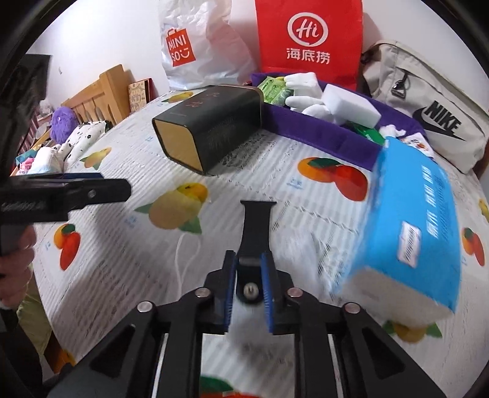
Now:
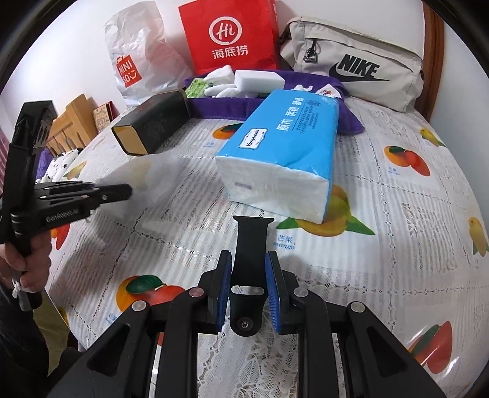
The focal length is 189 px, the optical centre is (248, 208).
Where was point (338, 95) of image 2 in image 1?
[432, 154]
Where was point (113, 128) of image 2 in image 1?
[155, 119]
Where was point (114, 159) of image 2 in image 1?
[148, 159]
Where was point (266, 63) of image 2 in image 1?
[347, 81]
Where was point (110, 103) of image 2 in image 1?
[149, 80]
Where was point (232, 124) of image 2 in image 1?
[320, 156]
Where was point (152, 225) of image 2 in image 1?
hidden
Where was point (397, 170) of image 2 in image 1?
[466, 260]
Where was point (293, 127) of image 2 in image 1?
[440, 232]
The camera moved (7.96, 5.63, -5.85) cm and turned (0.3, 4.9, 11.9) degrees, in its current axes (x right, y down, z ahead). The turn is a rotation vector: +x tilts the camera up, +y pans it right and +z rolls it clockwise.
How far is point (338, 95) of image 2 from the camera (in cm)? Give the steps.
Match in image 1: (432, 154)
Lens distortion: too large to triangulate
Estimated depth ≈ 23.9 cm
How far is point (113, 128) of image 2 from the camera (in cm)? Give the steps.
Match in image 1: (155, 119)
Lens distortion: too large to triangulate
Estimated depth ≈ 22.7 cm
